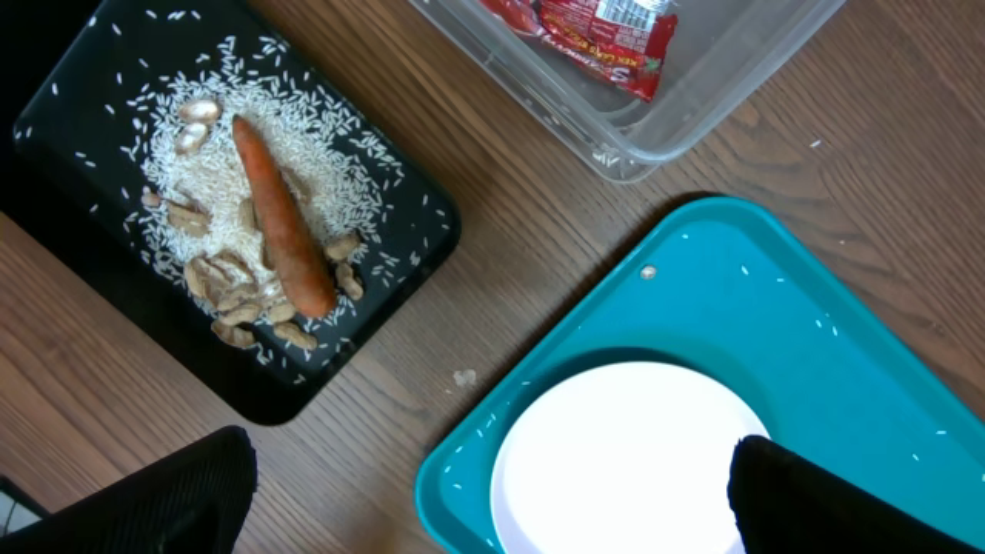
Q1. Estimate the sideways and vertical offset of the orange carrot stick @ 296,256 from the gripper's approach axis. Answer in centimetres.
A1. The gripper should go 11.9 cm left and 4.7 cm down.

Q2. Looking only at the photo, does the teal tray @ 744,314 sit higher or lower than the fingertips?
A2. The teal tray @ 744,314 is higher in the photo.

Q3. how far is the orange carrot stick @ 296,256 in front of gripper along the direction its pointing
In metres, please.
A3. The orange carrot stick @ 296,256 is 0.204 m ahead.

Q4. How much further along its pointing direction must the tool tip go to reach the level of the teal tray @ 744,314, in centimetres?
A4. 20.5 cm.

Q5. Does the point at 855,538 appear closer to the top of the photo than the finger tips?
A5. No.

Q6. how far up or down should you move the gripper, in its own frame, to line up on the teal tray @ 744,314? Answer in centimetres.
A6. The TCP, moving up or down in the gripper's frame to center on the teal tray @ 744,314, needs to go 8.8 cm down.

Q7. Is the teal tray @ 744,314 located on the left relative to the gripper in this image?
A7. no

